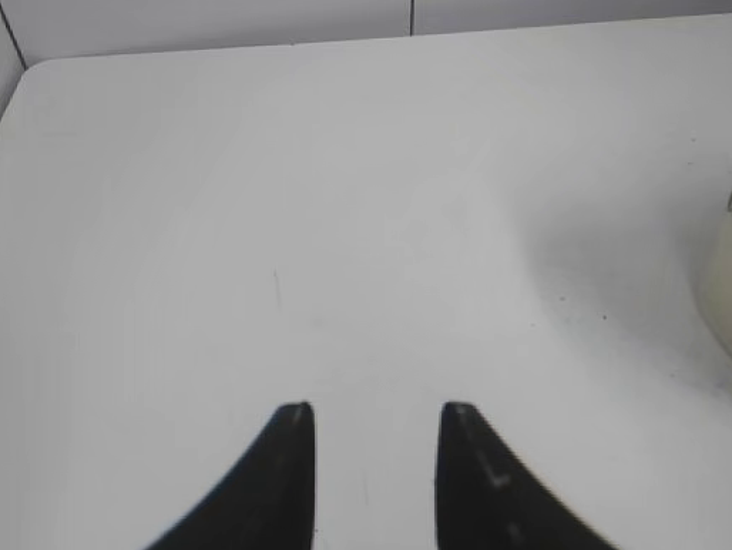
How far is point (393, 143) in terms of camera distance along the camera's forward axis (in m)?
0.584

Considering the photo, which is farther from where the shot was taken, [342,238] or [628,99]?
[628,99]

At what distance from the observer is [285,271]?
1.598ft

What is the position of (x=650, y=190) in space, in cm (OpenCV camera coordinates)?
(21.5, -6.4, 53.4)

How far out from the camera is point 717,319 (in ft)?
1.421

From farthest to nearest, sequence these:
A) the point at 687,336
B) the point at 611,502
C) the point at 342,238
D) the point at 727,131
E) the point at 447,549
the point at 727,131, the point at 342,238, the point at 687,336, the point at 611,502, the point at 447,549

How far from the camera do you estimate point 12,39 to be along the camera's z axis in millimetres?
681

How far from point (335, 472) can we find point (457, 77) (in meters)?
0.405

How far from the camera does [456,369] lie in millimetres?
428

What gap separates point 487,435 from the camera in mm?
105

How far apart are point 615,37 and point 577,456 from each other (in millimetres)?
464

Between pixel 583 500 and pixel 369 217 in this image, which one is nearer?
pixel 583 500

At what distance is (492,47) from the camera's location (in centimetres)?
68.4

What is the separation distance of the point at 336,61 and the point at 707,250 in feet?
1.221

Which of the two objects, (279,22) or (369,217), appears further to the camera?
(279,22)

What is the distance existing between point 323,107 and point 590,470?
384mm

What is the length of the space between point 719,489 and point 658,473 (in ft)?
0.099

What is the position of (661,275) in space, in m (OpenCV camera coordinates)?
(0.199, 0.000, 0.476)

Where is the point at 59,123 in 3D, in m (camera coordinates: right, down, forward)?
(-0.270, -0.134, 0.616)

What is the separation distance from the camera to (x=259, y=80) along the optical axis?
2.153 ft

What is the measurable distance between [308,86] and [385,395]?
1.125 feet

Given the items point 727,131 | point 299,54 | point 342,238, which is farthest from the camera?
point 299,54

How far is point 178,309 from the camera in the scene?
18.33 inches
